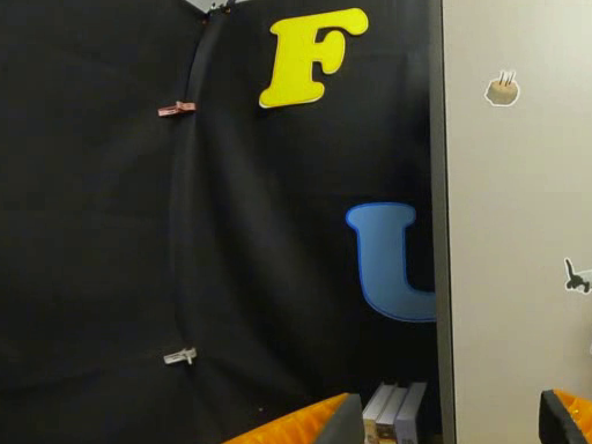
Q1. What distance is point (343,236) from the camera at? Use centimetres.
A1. about 87.0 centimetres

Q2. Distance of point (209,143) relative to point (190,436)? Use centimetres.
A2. about 90.7 centimetres

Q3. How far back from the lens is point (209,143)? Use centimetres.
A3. about 97.3 centimetres

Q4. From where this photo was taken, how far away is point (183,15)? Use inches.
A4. about 35.8 inches

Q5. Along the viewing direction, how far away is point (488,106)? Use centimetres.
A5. about 35.0 centimetres

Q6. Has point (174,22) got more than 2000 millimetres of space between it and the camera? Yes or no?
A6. no

